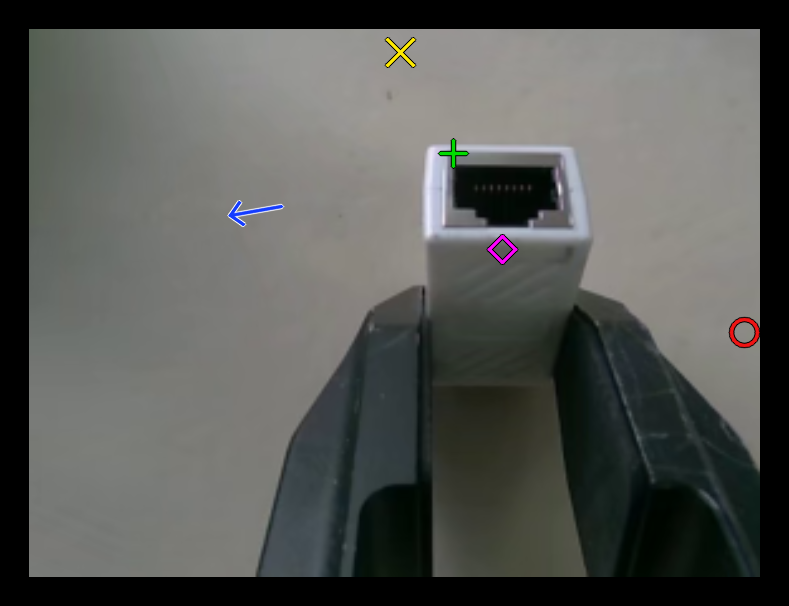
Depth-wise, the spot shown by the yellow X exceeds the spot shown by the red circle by 2.4 cm.
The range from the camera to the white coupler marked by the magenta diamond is 7.6 cm.
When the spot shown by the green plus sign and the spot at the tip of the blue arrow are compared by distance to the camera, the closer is the spot shown by the green plus sign.
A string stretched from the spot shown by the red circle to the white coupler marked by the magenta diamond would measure 5.6 cm.
